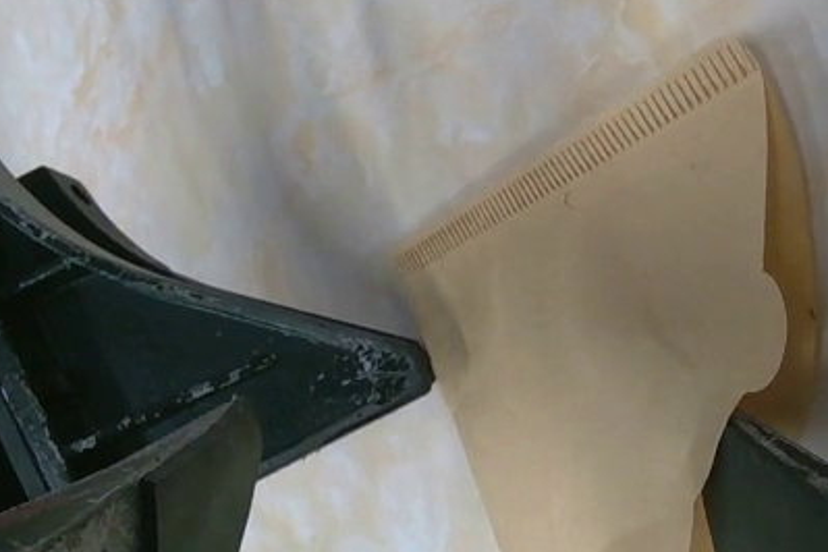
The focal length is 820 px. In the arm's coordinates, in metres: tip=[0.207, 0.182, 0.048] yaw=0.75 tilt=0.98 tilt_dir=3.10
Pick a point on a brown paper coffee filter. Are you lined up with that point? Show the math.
Brown paper coffee filter: at (602, 312)
Spot straight below the gripper: (595, 380)
Gap right in the image ≈ 0.002 m
Gap up in the image ≈ 0.016 m
Image right, in the arm's axes = (cos(yaw), sin(yaw)) = (cos(0.75), sin(0.75)) = (0.732, 0.682)
Image up, in the arm's axes = (-sin(yaw), cos(yaw)) = (-0.682, 0.732)
Move = gap right · image right + gap up · image up = 0.002 · (0.732, 0.682) + 0.016 · (-0.682, 0.732) = (-0.009, 0.013) m
New position = tip + move = (0.207, 0.182) + (-0.009, 0.013) = (0.198, 0.195) m
Length of the move = √((-0.009)² + 0.013²) = 0.016 m
Lined up (within 0.02 m)? 0.016 < 0.02, so yes
